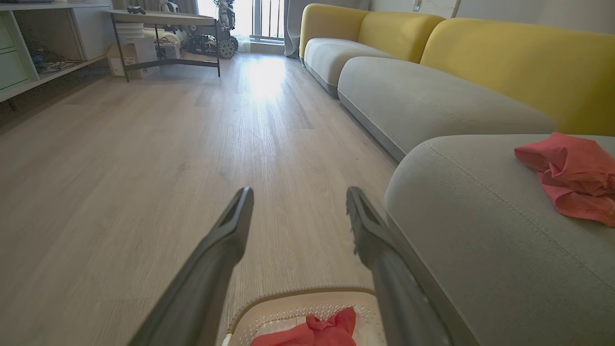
- Which one is farther, camera-wise: pixel column 295, row 28 or the basket at column 298, row 302?
- pixel column 295, row 28
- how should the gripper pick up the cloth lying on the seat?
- pinch a raised fold and lift gently
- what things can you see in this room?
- sofa, red cloths, basket, table, cabinet, wheeled machine, curtain
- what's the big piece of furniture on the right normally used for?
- sitting or lounging on
- Calculate the distance from pixel column 474, row 205 to the basket at column 298, row 302. (Unit: inches)
- 14.4 in
- Is pixel column 65, row 215 at less than 60 in from the camera?
- yes
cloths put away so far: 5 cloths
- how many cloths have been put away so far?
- 5 cloths have been put away so far.
